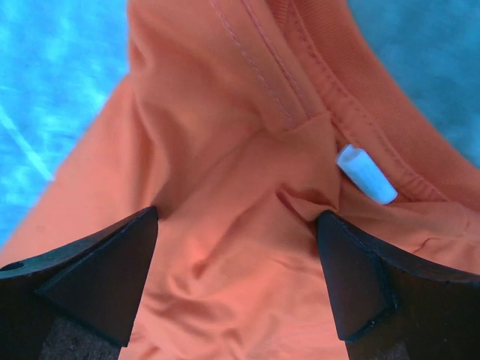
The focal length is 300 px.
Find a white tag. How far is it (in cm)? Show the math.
Location: (355, 163)
Opposite edges: (343, 149), (390, 202)
Size in the image = √((390 - 343)² + (202 - 149)²) = 71 px
Real size ≈ 3.1 cm
Distance from the camera = focal length × real size / size in the image = 300 × 3.1 / 71 = 13.1 cm
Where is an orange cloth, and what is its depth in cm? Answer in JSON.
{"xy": [242, 97], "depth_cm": 12.4}
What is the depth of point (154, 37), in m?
0.12
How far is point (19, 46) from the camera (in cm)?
14.5
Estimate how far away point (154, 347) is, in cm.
22.9
